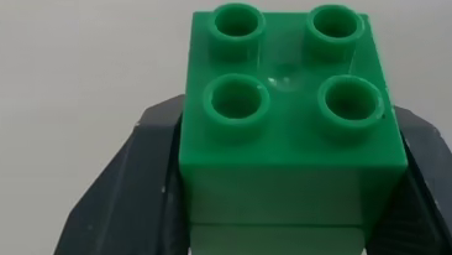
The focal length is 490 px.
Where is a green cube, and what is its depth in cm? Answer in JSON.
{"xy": [293, 160], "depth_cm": 6.7}
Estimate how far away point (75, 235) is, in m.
0.060
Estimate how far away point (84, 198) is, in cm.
6.4
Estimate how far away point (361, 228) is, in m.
0.081
